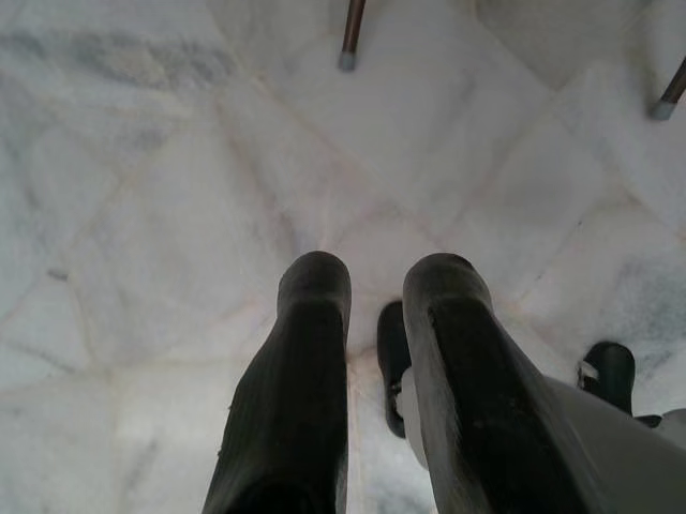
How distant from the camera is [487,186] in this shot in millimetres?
620

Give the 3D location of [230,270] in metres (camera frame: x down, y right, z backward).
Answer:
(0.020, -0.167, -0.634)

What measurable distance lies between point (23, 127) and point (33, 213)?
0.13 metres

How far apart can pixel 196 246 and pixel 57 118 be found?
0.29 m

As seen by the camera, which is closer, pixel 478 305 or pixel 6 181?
pixel 478 305

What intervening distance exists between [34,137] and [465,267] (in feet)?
2.52

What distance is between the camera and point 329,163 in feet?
2.06

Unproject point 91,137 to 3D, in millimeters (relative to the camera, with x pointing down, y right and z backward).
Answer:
(-180, -381, -647)

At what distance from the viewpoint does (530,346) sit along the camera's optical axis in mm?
616

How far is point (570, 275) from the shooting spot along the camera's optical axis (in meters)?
0.61

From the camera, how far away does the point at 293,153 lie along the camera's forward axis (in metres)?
0.63

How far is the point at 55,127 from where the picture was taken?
651 millimetres

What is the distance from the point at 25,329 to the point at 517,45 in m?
0.84

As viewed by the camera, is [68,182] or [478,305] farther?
[68,182]

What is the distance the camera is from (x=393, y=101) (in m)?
0.62

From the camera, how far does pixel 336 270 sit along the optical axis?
0.341 feet

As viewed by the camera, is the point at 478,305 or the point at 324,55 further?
the point at 324,55
